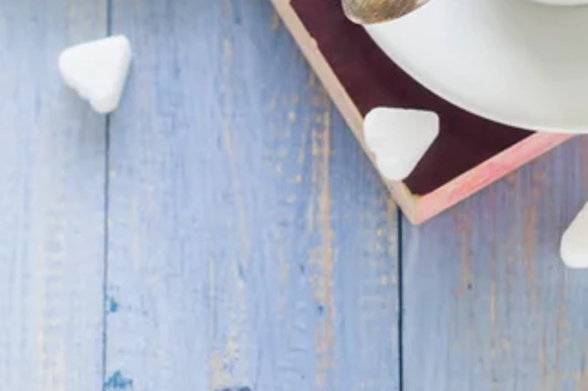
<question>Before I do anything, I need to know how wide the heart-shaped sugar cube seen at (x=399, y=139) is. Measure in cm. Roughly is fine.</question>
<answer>2 centimeters</answer>
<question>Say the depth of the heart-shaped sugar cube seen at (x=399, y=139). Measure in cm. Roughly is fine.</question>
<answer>67 centimeters</answer>
